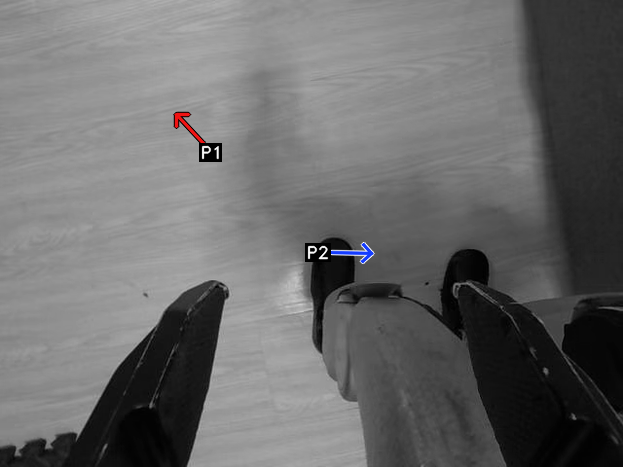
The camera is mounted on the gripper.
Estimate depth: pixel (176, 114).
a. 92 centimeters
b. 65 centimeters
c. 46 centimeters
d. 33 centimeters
b
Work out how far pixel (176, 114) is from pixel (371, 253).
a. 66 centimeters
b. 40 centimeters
b
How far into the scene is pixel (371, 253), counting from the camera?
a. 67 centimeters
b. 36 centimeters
a
